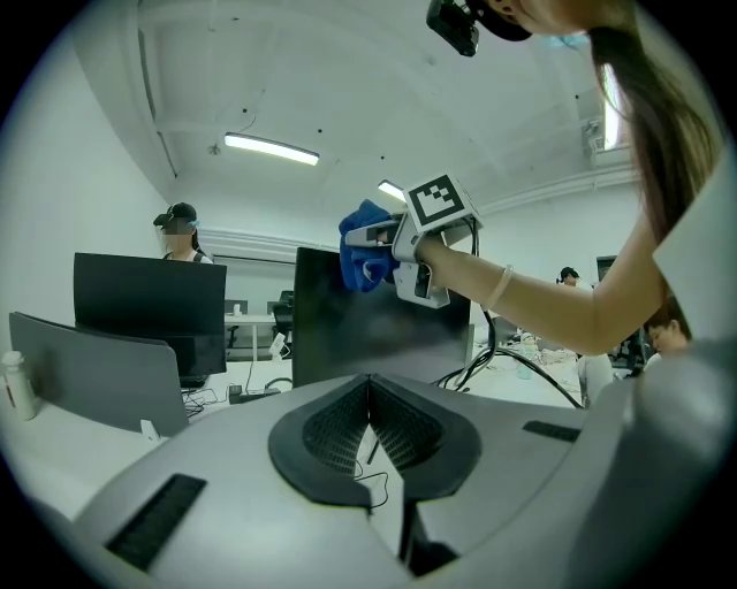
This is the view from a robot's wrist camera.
1. Does the gap between the lens and pixel (250, 307) exceed 22 feet?
No
2. Does the gap between the lens and pixel (352, 239) exceed 2.1 feet?
No
3. Does the gap between the lens and pixel (415, 167) exceed 3.7 feet?
Yes
4. Does the gap between the lens and pixel (356, 143) exceed 20 feet?
No
5. Does the gap between the lens and pixel (278, 212) exceed 6 feet?
Yes
6. Does the gap between the lens and pixel (313, 362) exceed 2 feet?
No
7. From the camera, how far is pixel (226, 254)? Measure in feet.
Around 8.5 feet
8. Based on this photo, what's the distance between pixel (226, 254) and pixel (356, 143)? Measure in feet.
Around 9.4 feet
